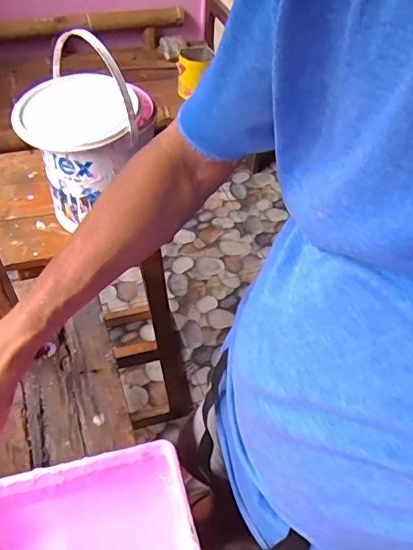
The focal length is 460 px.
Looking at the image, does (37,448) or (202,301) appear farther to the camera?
(202,301)

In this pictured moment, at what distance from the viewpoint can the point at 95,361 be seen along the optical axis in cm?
62.7

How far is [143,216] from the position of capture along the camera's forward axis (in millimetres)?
378

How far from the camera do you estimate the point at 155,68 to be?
83.12 inches

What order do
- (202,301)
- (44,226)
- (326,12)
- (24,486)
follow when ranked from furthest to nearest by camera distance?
(202,301) > (44,226) > (24,486) > (326,12)

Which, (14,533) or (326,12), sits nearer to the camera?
(326,12)

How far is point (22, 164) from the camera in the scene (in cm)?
90.8

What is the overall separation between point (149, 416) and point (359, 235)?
45.72 inches

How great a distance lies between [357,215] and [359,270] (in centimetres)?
3.5

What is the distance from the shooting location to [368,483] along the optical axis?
0.896ft

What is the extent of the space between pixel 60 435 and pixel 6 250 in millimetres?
340

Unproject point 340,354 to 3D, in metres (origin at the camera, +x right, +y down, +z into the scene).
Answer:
(0.079, 0.047, 0.276)

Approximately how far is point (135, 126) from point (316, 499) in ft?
1.72

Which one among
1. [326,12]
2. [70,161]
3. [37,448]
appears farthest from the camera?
[70,161]

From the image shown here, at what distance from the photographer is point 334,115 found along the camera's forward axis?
10.70 inches

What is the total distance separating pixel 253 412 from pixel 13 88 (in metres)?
1.95

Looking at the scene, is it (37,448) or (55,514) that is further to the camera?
(37,448)

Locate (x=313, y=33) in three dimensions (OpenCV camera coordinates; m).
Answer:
(0.059, -0.135, 0.255)

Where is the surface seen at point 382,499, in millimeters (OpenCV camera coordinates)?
(102, 130, 273)

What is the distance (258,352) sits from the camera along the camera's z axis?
13.28 inches

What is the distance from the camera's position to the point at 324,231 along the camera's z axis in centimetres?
28.1

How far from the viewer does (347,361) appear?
273 mm

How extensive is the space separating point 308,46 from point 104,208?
200 millimetres
